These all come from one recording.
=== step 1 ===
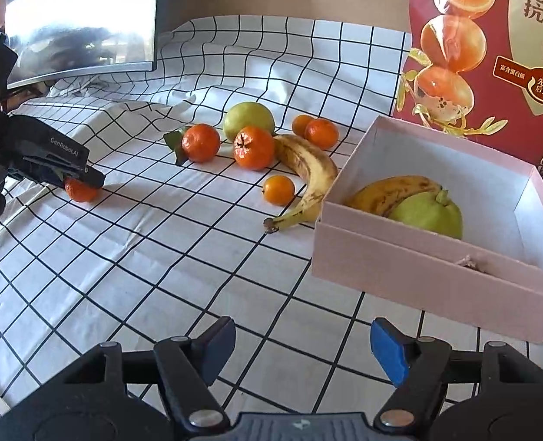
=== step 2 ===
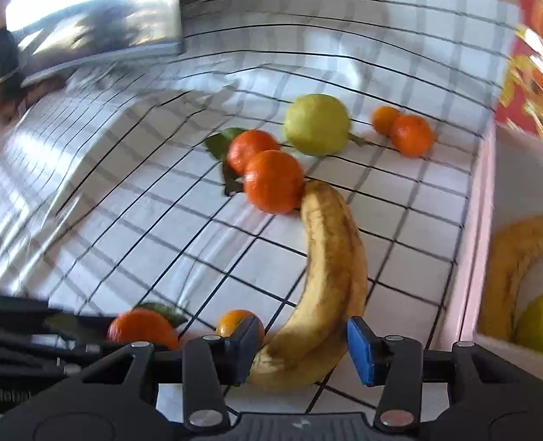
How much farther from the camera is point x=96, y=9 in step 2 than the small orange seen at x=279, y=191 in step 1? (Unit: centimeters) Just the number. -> 9.2
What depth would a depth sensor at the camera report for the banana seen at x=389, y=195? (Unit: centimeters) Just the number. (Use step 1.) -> 26.5
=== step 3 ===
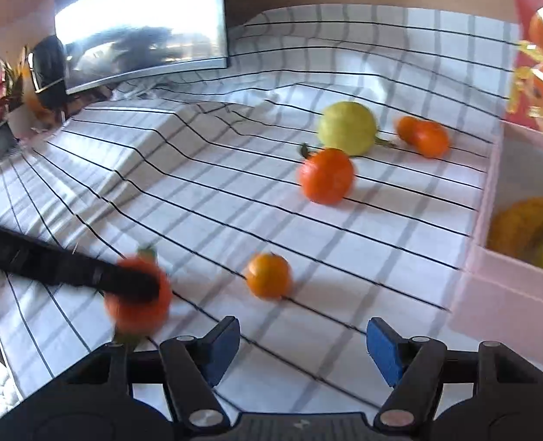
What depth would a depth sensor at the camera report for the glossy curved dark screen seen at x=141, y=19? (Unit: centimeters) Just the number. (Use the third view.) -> 48.2
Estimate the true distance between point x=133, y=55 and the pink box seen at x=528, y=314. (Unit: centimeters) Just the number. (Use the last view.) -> 70.6
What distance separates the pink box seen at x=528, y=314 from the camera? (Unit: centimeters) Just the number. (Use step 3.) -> 12.2
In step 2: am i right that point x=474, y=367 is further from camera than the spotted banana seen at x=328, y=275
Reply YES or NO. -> NO.
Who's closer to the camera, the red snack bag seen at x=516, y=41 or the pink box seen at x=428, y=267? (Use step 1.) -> pink box
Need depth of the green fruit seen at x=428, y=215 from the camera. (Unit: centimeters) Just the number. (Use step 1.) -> 19.7
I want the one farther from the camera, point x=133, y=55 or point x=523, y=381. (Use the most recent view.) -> point x=133, y=55
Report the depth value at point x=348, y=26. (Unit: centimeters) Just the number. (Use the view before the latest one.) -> 34.1
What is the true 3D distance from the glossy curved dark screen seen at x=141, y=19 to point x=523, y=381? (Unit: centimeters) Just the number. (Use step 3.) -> 67.0
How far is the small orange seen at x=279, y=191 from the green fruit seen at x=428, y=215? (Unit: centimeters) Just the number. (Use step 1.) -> 14.1
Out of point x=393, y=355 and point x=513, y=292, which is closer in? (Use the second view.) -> point x=393, y=355
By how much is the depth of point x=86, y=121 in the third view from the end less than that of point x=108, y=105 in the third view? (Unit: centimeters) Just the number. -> 17.1
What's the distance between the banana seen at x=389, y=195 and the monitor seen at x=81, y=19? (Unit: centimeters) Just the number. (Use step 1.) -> 65.7
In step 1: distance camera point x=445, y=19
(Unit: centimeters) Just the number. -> 27.8
